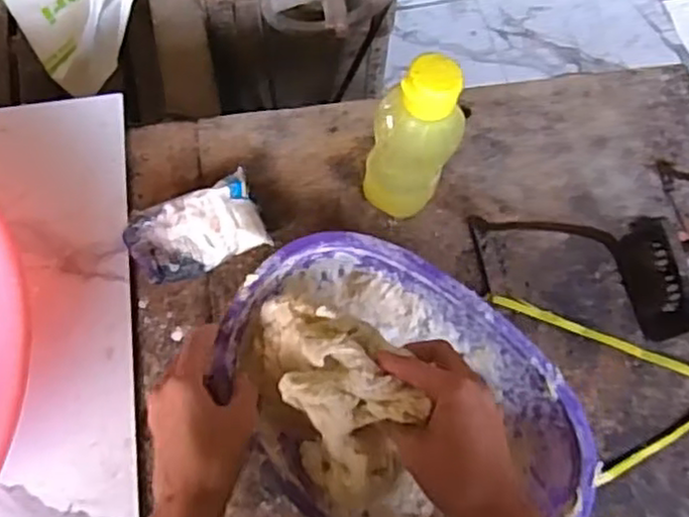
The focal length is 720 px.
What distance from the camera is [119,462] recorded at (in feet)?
2.032

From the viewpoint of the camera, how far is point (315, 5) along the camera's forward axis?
102.1 cm

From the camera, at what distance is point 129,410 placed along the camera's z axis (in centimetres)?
63.3

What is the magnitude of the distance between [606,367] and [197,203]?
1.317ft

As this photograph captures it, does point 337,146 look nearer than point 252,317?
No

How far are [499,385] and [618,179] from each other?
26.2 centimetres

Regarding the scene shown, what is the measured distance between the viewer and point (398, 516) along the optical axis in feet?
2.010

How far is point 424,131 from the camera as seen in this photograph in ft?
1.835

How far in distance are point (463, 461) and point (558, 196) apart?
1.090ft

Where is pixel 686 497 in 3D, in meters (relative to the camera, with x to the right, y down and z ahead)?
(0.280, 0.193, 0.675)

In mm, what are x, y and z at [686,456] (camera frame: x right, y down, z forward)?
(287, 163, 686)

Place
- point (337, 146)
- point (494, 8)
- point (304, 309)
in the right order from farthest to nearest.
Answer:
point (494, 8) → point (337, 146) → point (304, 309)

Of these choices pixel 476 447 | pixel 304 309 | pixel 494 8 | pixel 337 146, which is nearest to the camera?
pixel 476 447

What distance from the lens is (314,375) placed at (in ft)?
1.828

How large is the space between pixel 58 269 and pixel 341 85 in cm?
71.7

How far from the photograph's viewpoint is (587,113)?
775 mm

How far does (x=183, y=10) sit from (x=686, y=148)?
67.8 cm

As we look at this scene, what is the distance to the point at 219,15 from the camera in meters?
1.032

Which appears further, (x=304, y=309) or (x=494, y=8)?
(x=494, y=8)

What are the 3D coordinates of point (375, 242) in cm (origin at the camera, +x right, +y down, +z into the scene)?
(2.4, -1.7, 63.8)

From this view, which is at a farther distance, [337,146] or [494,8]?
[494,8]

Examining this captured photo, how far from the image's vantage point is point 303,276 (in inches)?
25.88
